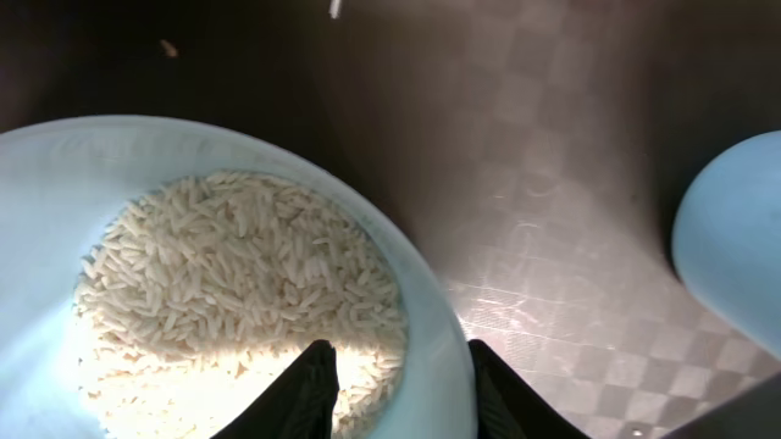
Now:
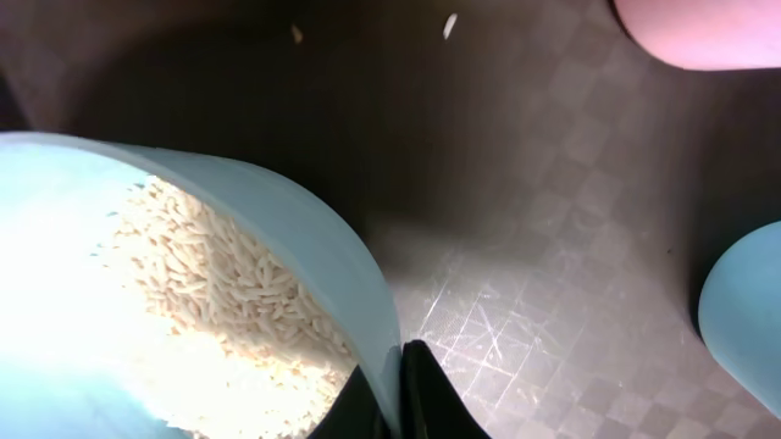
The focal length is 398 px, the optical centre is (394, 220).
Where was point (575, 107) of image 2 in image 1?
[498, 66]
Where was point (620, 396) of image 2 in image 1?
[614, 360]
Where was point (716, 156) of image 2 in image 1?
[660, 87]
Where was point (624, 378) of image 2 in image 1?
[614, 340]
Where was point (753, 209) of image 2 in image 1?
[709, 134]
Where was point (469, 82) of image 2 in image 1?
[376, 63]
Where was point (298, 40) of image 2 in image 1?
[173, 54]
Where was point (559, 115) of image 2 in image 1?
[483, 78]
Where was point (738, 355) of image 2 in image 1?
[722, 295]
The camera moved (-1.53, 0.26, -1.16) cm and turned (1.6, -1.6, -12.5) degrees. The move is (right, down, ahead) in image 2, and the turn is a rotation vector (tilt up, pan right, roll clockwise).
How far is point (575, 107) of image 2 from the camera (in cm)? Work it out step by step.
Same point in image 1: (498, 66)
Lens distortion: small
Without the rotation = (498, 66) rotated by (-1.6, 1.6, 12.5) degrees = (539, 104)
Shift in x = 539 - 575 = -36 px
Pixels from centre = 539 - 394 = 145 px
Depth = (focal length * move right - pixels from centre * move ahead) / shift = (398 * (-1.53) - 145 * (-1.16)) / (-36) = (-608.94 - (-168.2)) / (-36) = -440.74 / (-36) = 12.2 cm
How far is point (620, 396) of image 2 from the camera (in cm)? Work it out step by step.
Same point in image 1: (614, 360)
Lens distortion: small
Without the rotation = (614, 360) rotated by (-1.6, 1.6, 12.5) degrees = (593, 422)
Shift in x = 593 - 620 = -27 px
Pixels from centre = 593 - 394 = 199 px
Depth = (focal length * move right - pixels from centre * move ahead) / shift = (398 * (-1.53) - 199 * (-1.16)) / (-27) = (-608.94 - (-230.84)) / (-27) = -378.1 / (-27) = 14.0 cm
